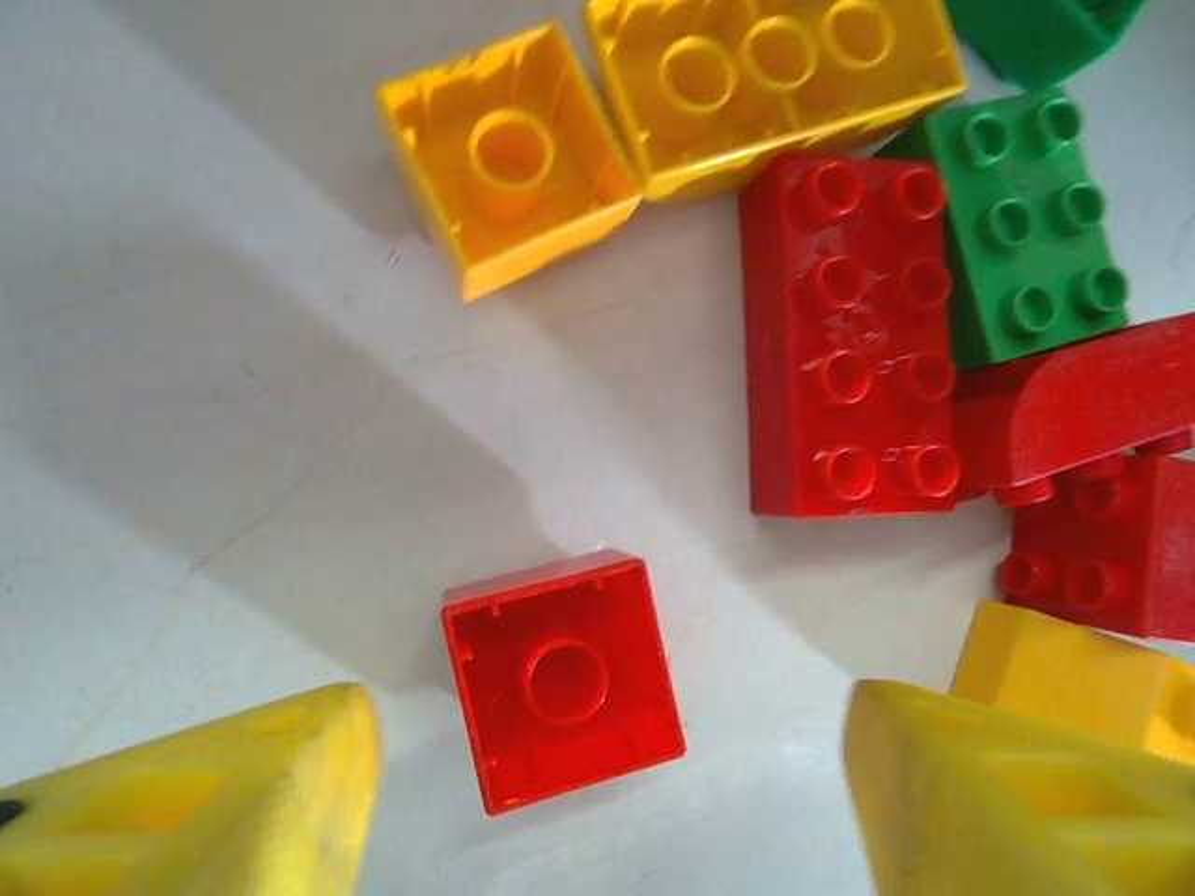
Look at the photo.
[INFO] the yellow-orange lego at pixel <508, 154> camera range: 5 inches.
